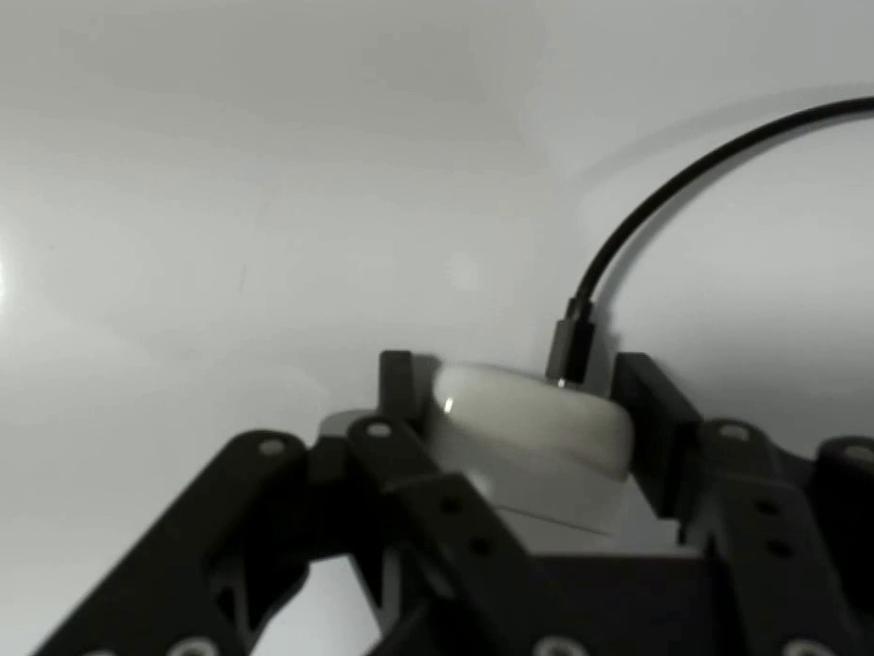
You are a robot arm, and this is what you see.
Give the depth of the white block relative to the camera. In inches, please. No need to be exact. 6 inches
I'm wondering whether the white block is less wide than 2.6 inches. Return a boolean. true
